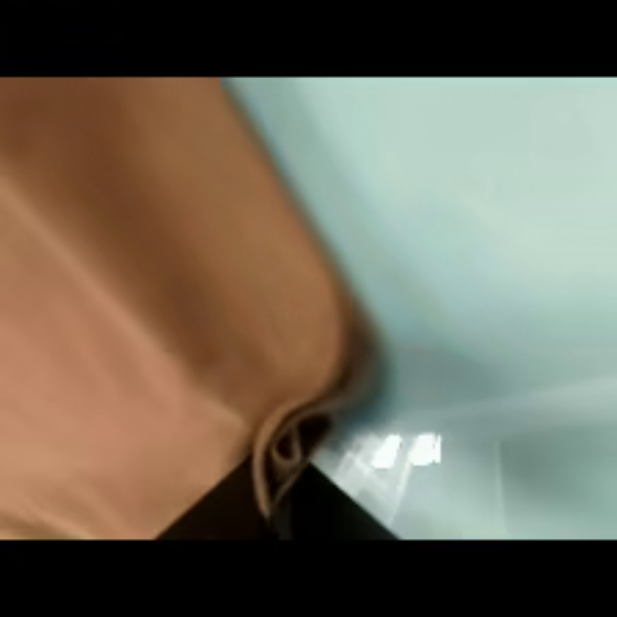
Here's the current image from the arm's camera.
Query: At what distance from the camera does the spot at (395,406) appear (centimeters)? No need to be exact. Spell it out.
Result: Sixteen centimetres
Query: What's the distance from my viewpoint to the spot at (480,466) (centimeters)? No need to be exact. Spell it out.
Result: Sixteen centimetres
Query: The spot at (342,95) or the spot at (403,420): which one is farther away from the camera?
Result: The spot at (403,420)
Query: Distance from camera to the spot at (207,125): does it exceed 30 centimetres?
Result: No
